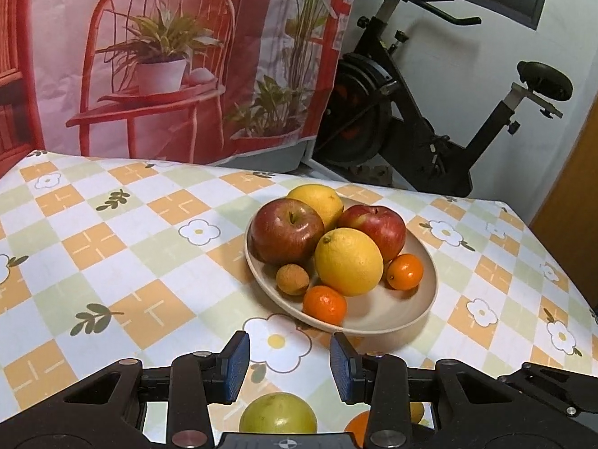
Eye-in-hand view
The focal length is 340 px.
**Tell which is farther away: the beige plate or the exercise bike.**
the exercise bike

**How wide do my fingers need to spread to hold the small brown fruit located at (292,280)?**
1.1 inches

**Which is closer to where the photo was taken from, the green fruit located at (278,414) or the small brown fruit located at (292,280)?**
the green fruit

**Between the green fruit located at (278,414) and the checked flower cloth located at (115,244), what's the distance?**
9.3 inches

